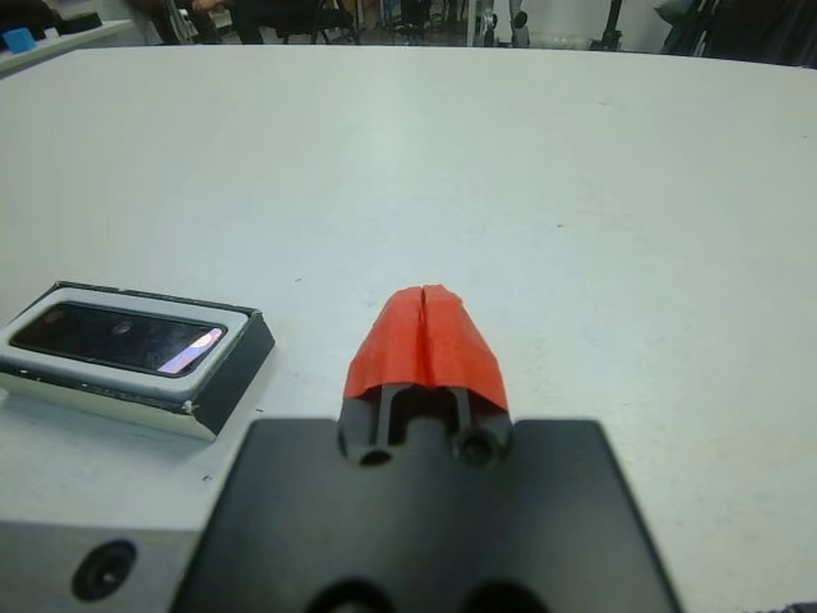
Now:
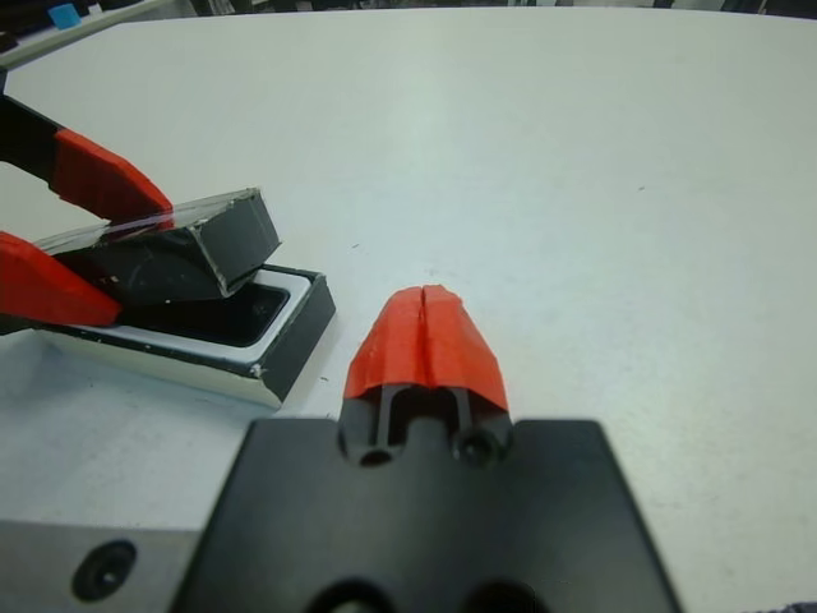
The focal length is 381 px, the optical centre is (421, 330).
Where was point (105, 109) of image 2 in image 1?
[58, 139]
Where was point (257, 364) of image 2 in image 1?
[188, 401]
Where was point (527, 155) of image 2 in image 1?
[464, 191]
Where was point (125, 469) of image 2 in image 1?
[63, 504]
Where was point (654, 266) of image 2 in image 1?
[566, 296]
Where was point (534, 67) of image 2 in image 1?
[476, 106]
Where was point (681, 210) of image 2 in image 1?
[594, 244]
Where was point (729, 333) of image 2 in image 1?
[626, 358]
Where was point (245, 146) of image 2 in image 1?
[197, 179]
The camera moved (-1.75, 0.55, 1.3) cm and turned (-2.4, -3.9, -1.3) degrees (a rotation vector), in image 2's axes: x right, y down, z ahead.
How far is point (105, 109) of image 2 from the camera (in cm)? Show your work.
Match in image 1: (58, 139)
Lens distortion: too large to triangulate
Estimated depth ≈ 36.4 cm
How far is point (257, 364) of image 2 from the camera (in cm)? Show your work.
Match in image 1: (188, 401)
Lens distortion: small
Without the rotation = (188, 401) rotated by (2.4, 3.9, 1.3) degrees = (222, 377)
Parallax in x = 222 - 257 = -35 px
Pixels from centre = 222 - 421 = -199 px
Depth = (focal length · move right - pixels from centre · move ahead) / parallax = (381 · (-1.75) - (-199) · 1.3) / (-35) = (-666.75 - (-258.7)) / (-35) = -408.05 / (-35) = 11.7 cm
